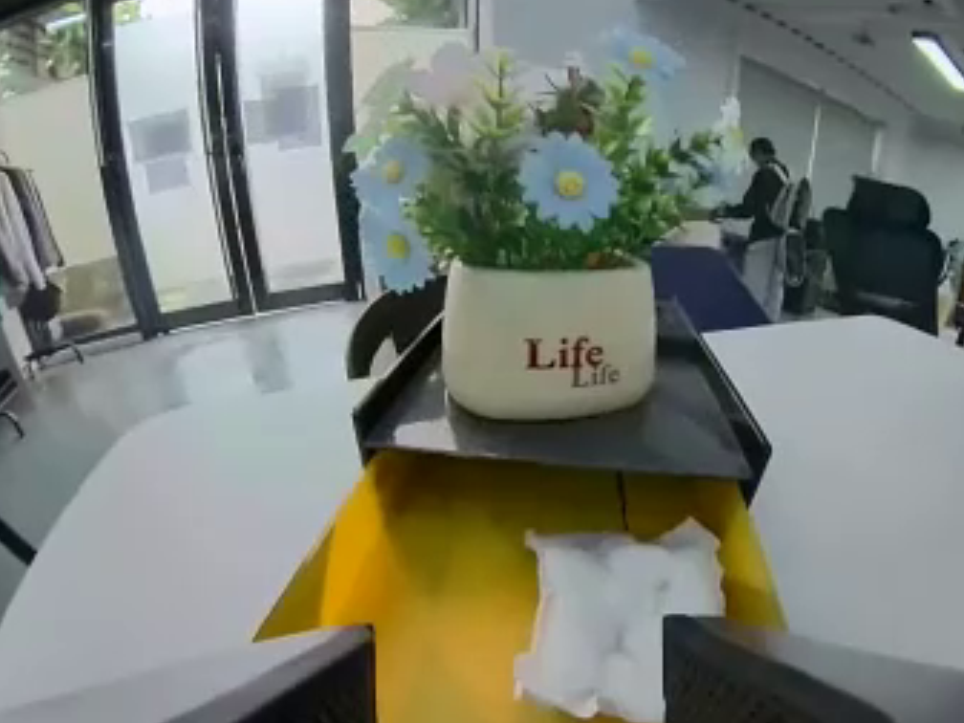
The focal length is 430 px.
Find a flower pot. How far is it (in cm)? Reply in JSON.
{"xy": [543, 339], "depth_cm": 20.2}
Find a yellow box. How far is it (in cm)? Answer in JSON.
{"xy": [428, 669], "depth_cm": 17.0}
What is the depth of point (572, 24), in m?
2.48
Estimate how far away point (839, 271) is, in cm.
122.0
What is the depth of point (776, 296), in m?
3.49
